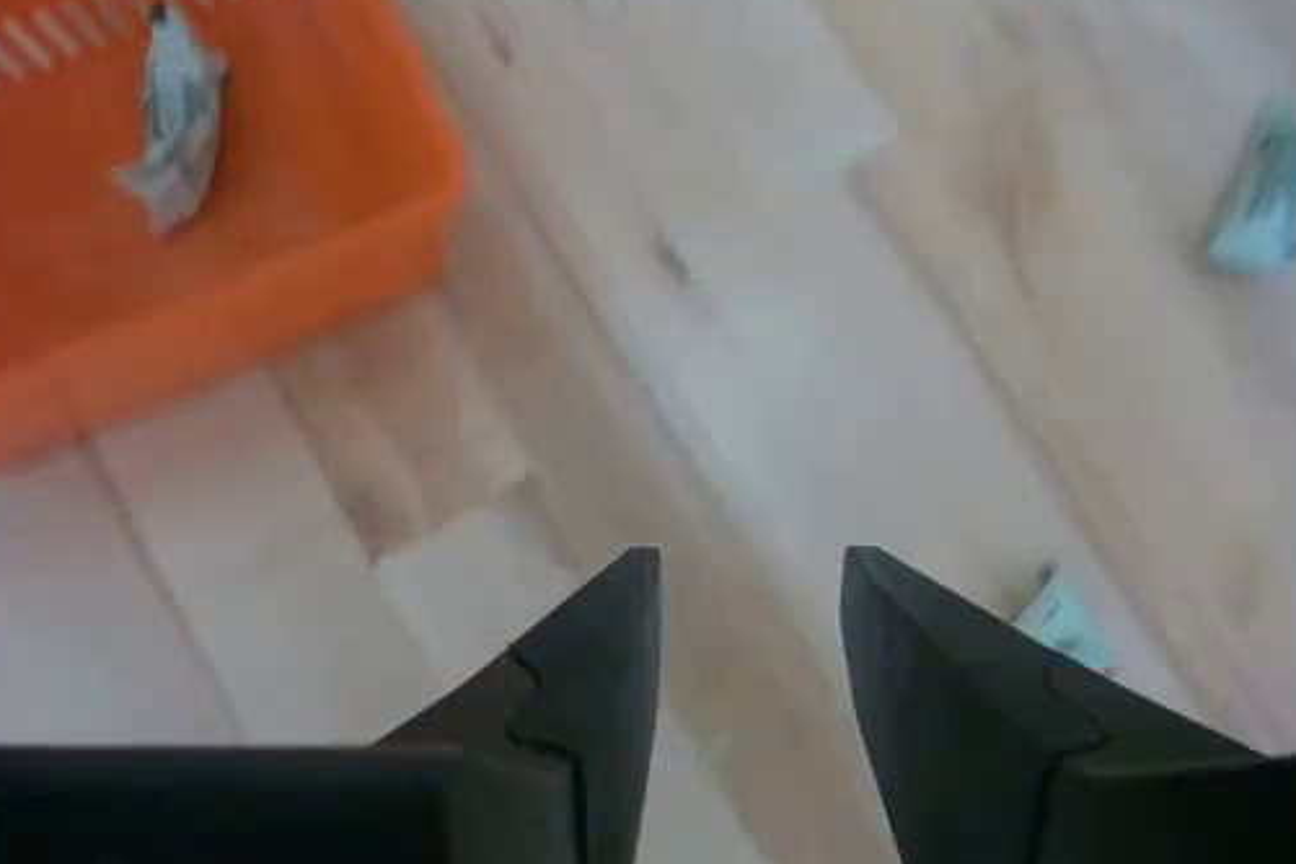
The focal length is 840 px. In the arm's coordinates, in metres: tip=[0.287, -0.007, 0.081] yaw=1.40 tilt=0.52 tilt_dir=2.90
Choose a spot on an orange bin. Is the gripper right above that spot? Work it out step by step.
Orange bin: pixel (34, 316)
Where the gripper would land: (699, 573)
Gap right in the image ~ -0.164 m
Gap up in the image ~ 0.062 m
Image right, in the arm's axes = (cos(yaw), sin(yaw)) = (cos(1.40), sin(1.40)) = (0.170, 0.985)
Image up, in the arm's axes = (-sin(yaw), cos(yaw)) = (-0.985, 0.170)
Move = gap right * image right + gap up * image up = -0.164 * (0.170, 0.985) + 0.062 * (-0.985, 0.170) = (-0.089, -0.151) m
Goal = tip + move = (0.287, -0.007) + (-0.089, -0.151) = (0.198, -0.158) m
Distance to move = sqrt((-0.089)**2 + (-0.151)**2) = 0.175 m
Lined up (within 0.02 m)? 0.175 >= 0.02, so no
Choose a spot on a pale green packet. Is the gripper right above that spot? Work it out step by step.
Pale green packet: pixel (1266, 223)
Where the gripper would land: (699, 573)
Gap right in the image ~ 0.148 m
Gap up in the image ~ 0.089 m
Image right, in the arm's axes = (cos(yaw), sin(yaw)) = (cos(1.40), sin(1.40)) = (0.170, 0.985)
Image up, in the arm's axes = (-sin(yaw), cos(yaw)) = (-0.985, 0.170)
Move = gap right * image right + gap up * image up = 0.148 * (0.170, 0.985) + 0.089 * (-0.985, 0.170) = (-0.063, 0.161) m
Goal = tip + move = (0.287, -0.007) + (-0.063, 0.161) = (0.224, 0.154) m
Distance to move = sqrt((-0.063)**2 + 0.161**2) = 0.173 m
Lined up (within 0.02 m)? 0.173 >= 0.02, so no
